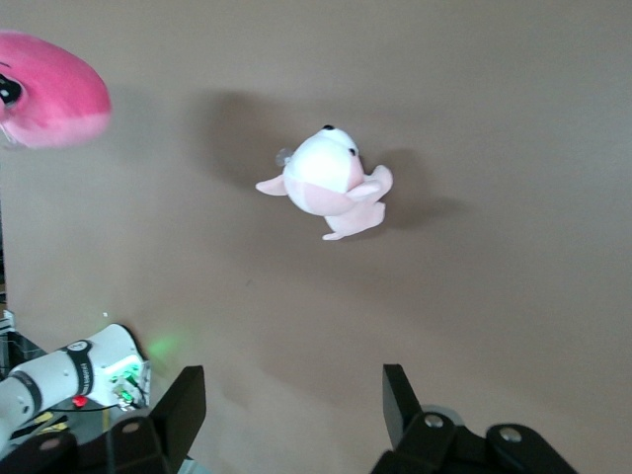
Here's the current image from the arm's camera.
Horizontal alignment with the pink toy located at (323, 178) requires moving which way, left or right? right
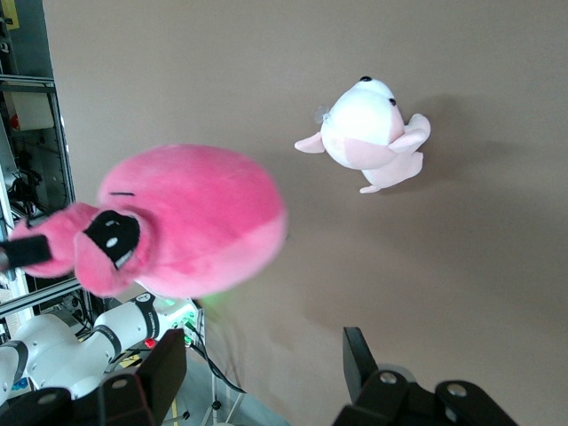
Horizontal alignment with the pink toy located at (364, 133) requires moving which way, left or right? right
